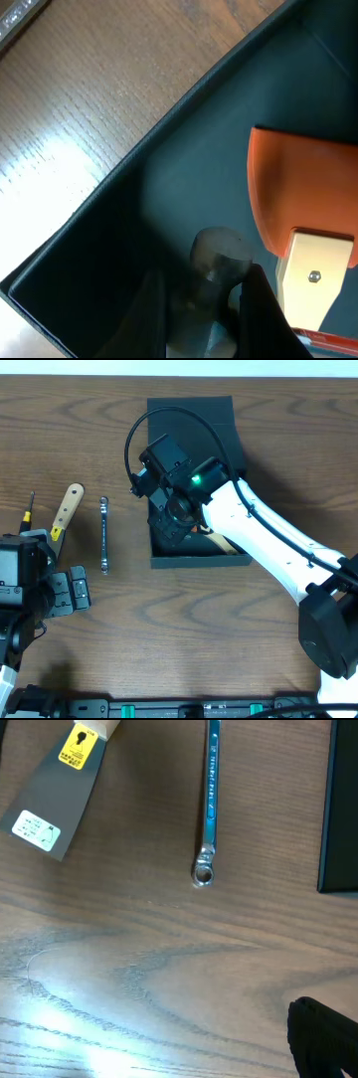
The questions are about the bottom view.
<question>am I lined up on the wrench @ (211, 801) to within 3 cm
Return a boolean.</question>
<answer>false</answer>
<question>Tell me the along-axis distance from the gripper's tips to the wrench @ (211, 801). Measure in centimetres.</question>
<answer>17.3</answer>
